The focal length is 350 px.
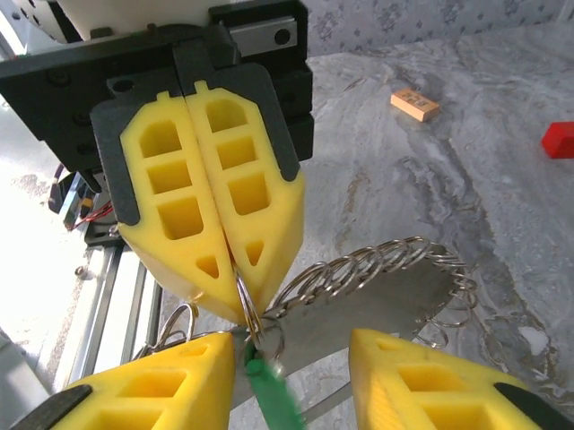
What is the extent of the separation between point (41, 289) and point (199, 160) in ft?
1.07

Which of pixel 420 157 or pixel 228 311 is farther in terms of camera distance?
pixel 420 157

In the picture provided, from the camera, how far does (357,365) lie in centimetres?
8.5

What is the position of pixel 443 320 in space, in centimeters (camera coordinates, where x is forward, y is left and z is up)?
(27.7, -12.4, -8.4)

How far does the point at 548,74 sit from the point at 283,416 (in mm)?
615

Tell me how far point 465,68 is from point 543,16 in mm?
283

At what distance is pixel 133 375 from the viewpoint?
6.9 cm

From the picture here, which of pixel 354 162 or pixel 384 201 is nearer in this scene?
pixel 384 201

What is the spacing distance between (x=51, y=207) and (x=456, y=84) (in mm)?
564

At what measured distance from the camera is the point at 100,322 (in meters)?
0.30

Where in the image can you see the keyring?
(377, 267)

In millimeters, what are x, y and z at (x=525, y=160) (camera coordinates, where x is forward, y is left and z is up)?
(391, -267, 62)

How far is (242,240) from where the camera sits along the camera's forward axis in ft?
0.30

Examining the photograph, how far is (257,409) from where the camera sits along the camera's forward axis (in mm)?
246

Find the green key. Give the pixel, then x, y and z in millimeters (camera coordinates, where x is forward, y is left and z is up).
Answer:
(272, 399), at (101, 5, -54)

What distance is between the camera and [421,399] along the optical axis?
0.06 m

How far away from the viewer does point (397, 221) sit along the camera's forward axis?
1.142ft

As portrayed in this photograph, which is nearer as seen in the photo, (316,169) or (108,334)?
(108,334)

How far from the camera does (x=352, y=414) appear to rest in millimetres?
239
